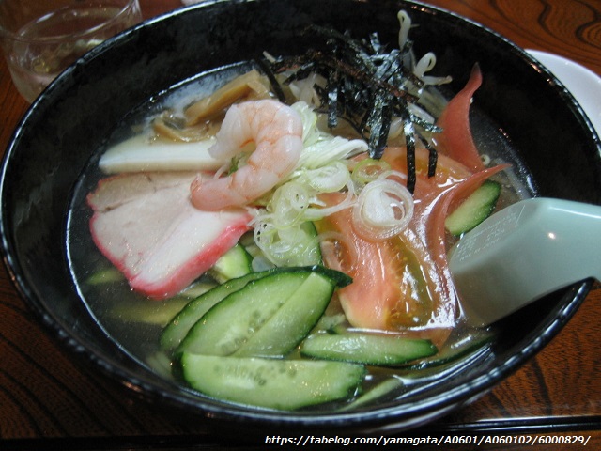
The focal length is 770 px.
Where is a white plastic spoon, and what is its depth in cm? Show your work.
Position in the image: (524, 256)
Endpoints: (458, 291), (599, 218)
Apparent span = √((599 − 458)² + (291 − 218)²) = 159 px
Actual span ≈ 5.0 cm
Depth = focal length × actual span / apparent span = 770 × 5.0 / 159 = 24.2 cm
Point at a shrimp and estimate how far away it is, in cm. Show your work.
Position in the image: (262, 161)
Endpoints: (207, 209), (289, 107)
Apparent span = √((289 − 207)² + (209 − 107)²) = 131 px
Actual span ≈ 4.8 cm
Depth = focal length × actual span / apparent span = 770 × 4.8 / 131 = 28.2 cm
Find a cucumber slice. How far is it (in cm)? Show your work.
Position in the image: (270, 381)
Endpoints: (182, 373), (359, 382)
Apparent span = √((359 − 182)² + (382 − 373)²) = 177 px
Actual span ≈ 5.4 cm
Depth = focal length × actual span / apparent span = 770 × 5.4 / 177 = 23.5 cm
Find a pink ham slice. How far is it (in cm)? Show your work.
Position in the image: (159, 230)
Endpoints: (89, 204), (230, 247)
Apparent span = √((230 − 89)² + (247 − 204)²) = 147 px
Actual span ≈ 5.4 cm
Depth = focal length × actual span / apparent span = 770 × 5.4 / 147 = 28.3 cm
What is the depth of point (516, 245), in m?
0.244
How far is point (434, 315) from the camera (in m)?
0.263
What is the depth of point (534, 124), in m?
0.307
